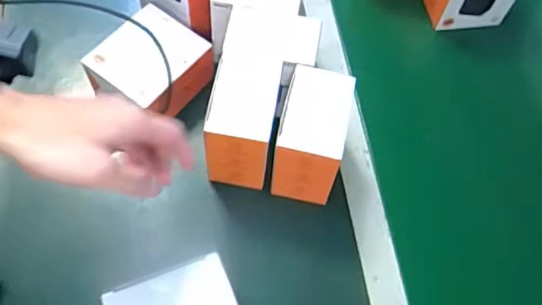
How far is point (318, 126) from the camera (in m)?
0.515
